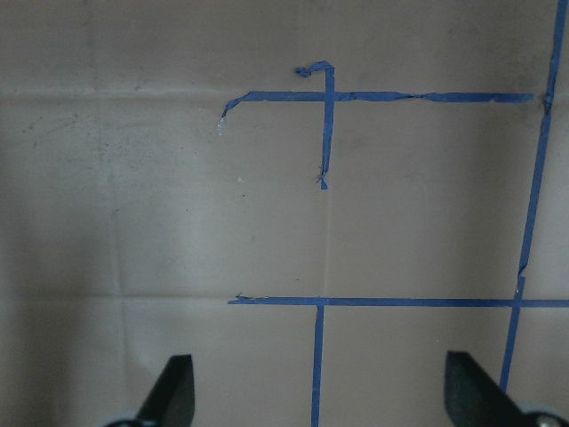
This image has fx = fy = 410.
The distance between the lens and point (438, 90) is 44.0 cm.
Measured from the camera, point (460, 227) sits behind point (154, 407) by 36.3 cm.
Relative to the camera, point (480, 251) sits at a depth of 48.3 cm.
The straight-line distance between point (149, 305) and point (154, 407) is 41.0 cm.
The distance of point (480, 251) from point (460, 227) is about 4.0 cm.
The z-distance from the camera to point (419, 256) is 48.4 cm.
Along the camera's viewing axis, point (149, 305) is 49.8 cm out.
